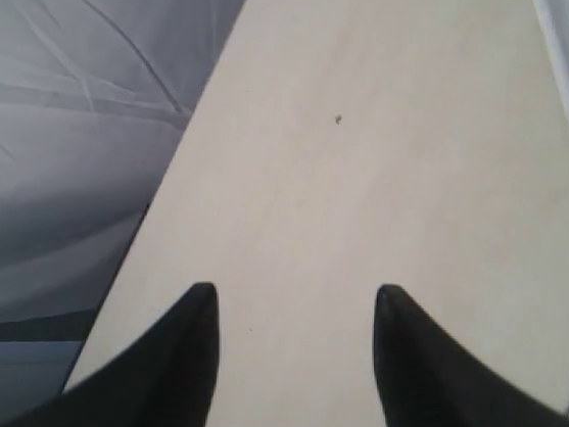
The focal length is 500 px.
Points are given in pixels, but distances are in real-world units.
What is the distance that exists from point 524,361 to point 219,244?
0.271 m

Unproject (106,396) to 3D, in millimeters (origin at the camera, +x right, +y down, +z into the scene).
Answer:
(-25, 26, 73)

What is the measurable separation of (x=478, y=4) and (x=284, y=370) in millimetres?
289

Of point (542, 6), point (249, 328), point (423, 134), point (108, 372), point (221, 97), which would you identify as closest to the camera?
point (108, 372)

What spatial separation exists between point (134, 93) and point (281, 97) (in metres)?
0.290

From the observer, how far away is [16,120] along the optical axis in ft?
1.937

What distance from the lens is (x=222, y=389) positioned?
0.419m

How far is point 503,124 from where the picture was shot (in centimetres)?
29.9

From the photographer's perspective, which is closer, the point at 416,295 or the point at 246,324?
the point at 416,295

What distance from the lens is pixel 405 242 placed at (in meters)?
0.329

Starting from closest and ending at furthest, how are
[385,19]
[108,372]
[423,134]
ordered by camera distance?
[108,372] → [423,134] → [385,19]

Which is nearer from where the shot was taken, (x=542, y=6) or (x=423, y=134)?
(x=542, y=6)

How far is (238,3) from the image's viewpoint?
675 millimetres

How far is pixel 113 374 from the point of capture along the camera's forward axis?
0.261ft

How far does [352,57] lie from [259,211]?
0.489 ft

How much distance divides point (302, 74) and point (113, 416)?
0.395m

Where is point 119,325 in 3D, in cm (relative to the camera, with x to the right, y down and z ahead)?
(-17.6, 11.8, 54.9)

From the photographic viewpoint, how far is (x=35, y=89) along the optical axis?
58.1 cm

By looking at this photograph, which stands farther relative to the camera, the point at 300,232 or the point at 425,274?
the point at 300,232

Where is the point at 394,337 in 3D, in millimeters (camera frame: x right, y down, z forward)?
(22, 24, 100)

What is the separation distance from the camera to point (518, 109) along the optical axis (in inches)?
11.61

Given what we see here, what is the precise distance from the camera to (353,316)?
13.56 inches

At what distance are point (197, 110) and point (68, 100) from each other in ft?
0.613
